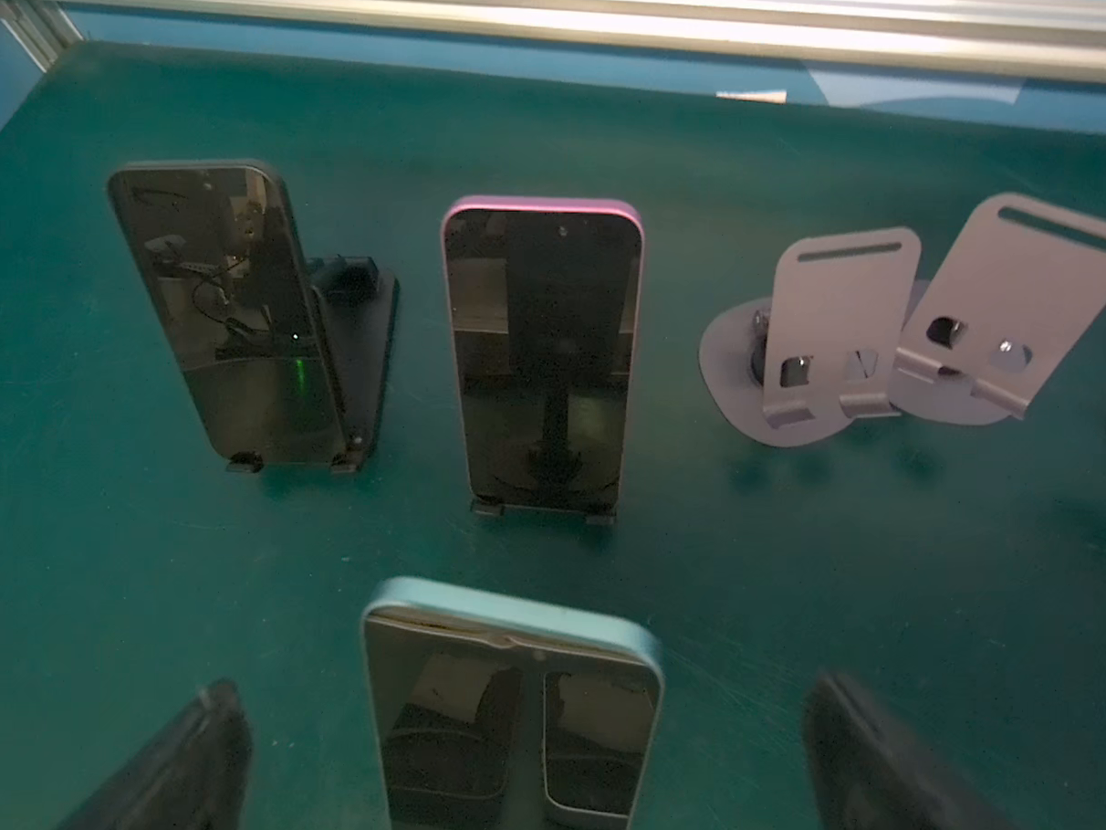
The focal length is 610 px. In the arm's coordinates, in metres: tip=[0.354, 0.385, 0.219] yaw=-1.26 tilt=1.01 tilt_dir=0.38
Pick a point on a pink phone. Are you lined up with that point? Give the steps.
Pink phone: pixel (542, 259)
Going straight down, the gripper lands at: (536, 727)
Error right in the picture: about 0.006 m
Error up in the picture: about 0.134 m
Picture right, in the arm's axes = (cos(yaw), sin(yaw)) = (cos(-1.26), sin(-1.26)) = (0.306, -0.952)
Picture up, in the arm's axes = (-sin(yaw), cos(yaw)) = (0.952, 0.306)
Move = error right * picture right + error up * picture up = 0.006 * (0.306, -0.952) + 0.134 * (0.952, 0.306) = (0.129, 0.035) m
Goal = tip + move = (0.354, 0.385) + (0.129, 0.035) = (0.483, 0.420) m
Length of the move = sqrt(0.129^2 + 0.035^2) = 0.134 m
Lined up (within 0.02 m)? 0.134 >= 0.02, so no
